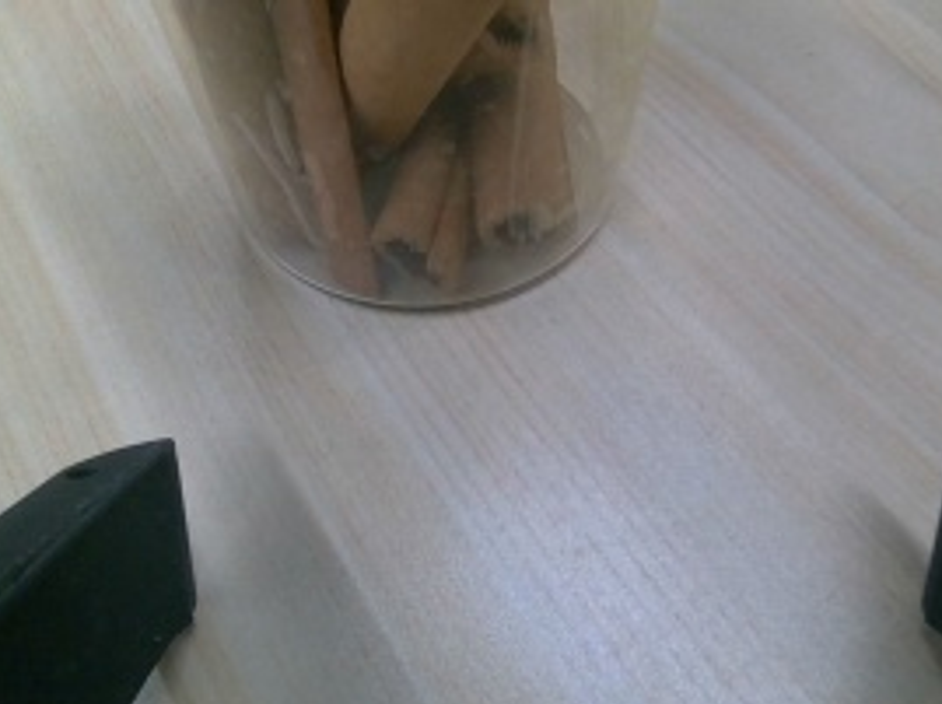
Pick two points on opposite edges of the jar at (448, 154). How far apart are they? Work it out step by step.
True span ≈ 5.8 cm
Endpoints: (222, 154), (621, 154)
Span in the image = 621 − 222 = 399 px
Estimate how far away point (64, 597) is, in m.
0.063
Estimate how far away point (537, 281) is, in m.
0.119
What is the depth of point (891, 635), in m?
0.094
